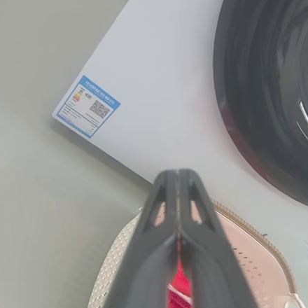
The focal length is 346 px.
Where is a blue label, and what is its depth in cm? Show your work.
Position in the image: (86, 105)
Opposite edges: (68, 95), (104, 122)
Apparent size = √((104 − 68)² + (122 − 95)²) = 45 px
True size ≈ 7.0 cm
Distance from the camera = focal length × true size ÷ apparent size = 346 × 7.0 ÷ 45 = 53.8 cm
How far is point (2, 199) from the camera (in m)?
0.49
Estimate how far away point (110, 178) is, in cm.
63.1
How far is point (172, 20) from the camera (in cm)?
41.1
